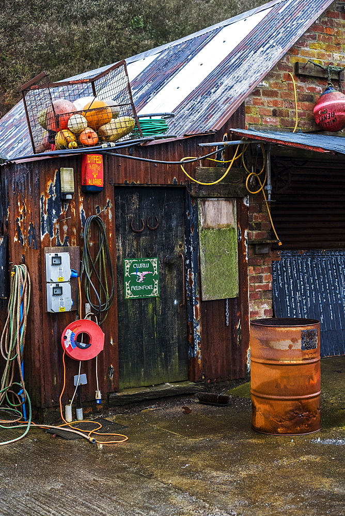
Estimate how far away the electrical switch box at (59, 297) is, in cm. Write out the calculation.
Endpoints: (59, 282), (59, 312)
Physical span ~ 31.0 cm
Span in pixels = 312 - 282 = 30 px
Focal length ~ 640 px
Depth = focal length * physical span / span in pixels = 640 * 31.0 / 30 = 661.3 cm
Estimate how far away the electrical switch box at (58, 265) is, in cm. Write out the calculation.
Endpoints: (58, 252), (58, 282)
Physical span ~ 30.8 cm
Span in pixels = 282 - 252 = 30 px
Depth = focal length * physical span / span in pixels = 640 * 30.8 / 30 = 657.1 cm
